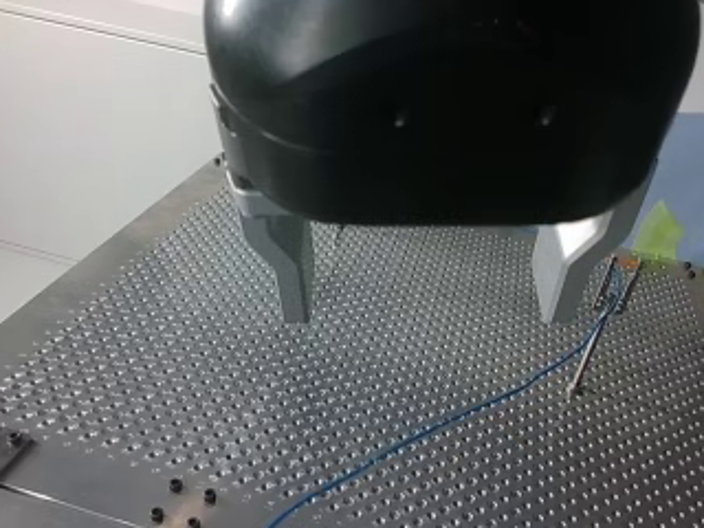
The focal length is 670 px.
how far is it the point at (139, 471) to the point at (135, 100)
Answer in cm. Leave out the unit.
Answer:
131.1
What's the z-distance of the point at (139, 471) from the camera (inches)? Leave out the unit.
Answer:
21.8
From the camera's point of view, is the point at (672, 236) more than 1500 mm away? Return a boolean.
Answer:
False
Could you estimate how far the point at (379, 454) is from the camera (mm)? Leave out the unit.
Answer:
606
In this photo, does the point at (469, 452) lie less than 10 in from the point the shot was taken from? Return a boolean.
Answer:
False
